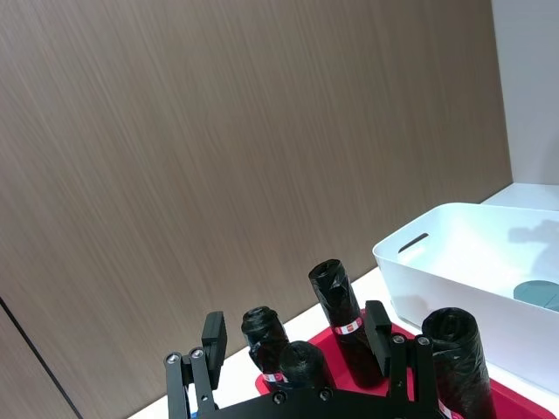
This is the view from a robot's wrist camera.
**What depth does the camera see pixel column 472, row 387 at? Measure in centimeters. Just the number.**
25.2

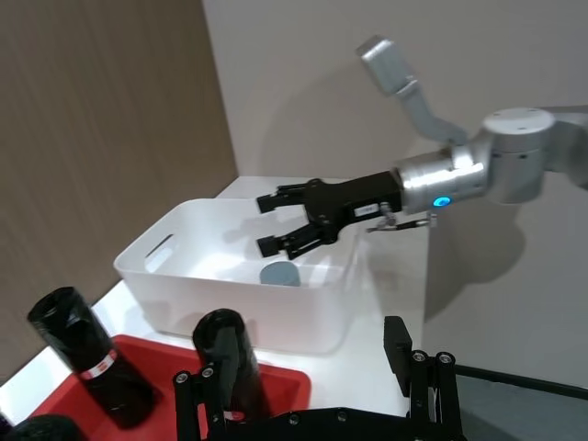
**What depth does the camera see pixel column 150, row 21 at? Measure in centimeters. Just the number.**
63.8

